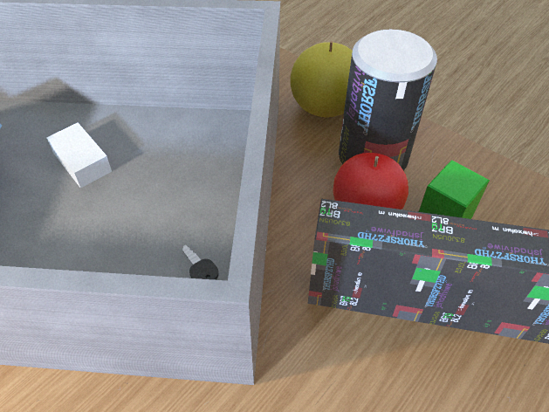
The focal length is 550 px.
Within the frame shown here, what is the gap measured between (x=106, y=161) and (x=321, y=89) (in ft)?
0.694

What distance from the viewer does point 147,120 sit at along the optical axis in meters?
0.557

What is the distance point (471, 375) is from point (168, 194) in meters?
0.288

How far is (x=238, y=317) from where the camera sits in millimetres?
310

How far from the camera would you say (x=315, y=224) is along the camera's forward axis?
1.571 feet

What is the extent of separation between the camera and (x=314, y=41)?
1880 millimetres

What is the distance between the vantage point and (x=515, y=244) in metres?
0.359

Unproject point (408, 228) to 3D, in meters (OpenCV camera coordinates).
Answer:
(0.088, 0.015, 0.367)

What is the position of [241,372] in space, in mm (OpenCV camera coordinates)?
(-23, 113, 373)

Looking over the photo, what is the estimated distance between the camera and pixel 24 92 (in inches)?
22.28

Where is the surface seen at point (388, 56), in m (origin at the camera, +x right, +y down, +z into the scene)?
(0.089, -0.117, 0.429)

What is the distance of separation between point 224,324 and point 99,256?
0.182 meters

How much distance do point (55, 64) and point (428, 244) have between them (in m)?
0.400

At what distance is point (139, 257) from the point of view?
1.486ft

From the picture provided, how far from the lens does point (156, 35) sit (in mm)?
502

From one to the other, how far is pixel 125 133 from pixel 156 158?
50mm

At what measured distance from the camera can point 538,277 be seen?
0.351 metres
